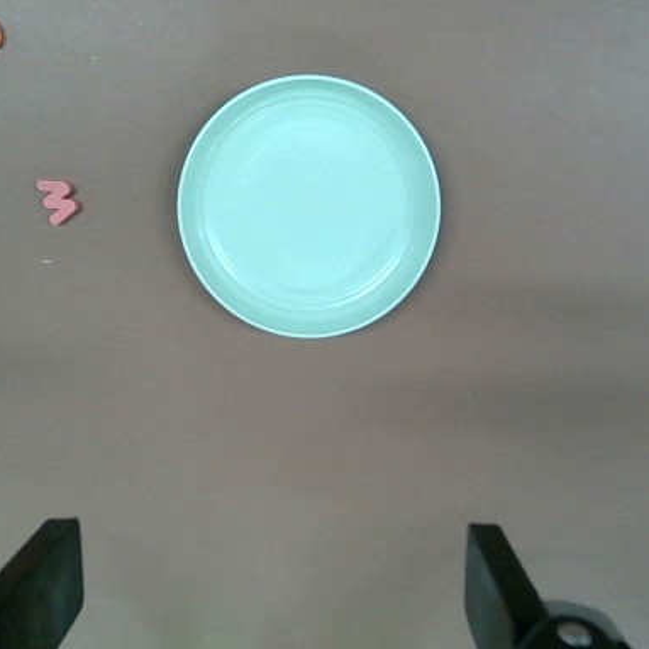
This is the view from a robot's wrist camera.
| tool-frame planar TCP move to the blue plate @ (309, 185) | 0.004 metres right, 0.107 metres up. |
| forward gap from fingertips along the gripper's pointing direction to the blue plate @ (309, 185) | 0.360 metres. |
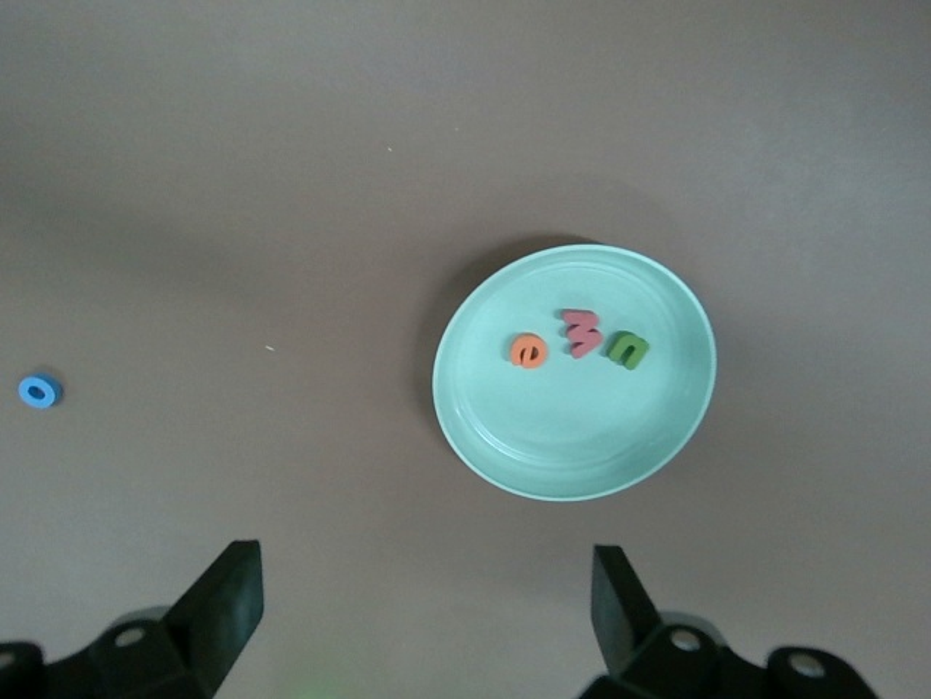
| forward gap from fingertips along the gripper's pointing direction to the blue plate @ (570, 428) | 0.267 metres. |
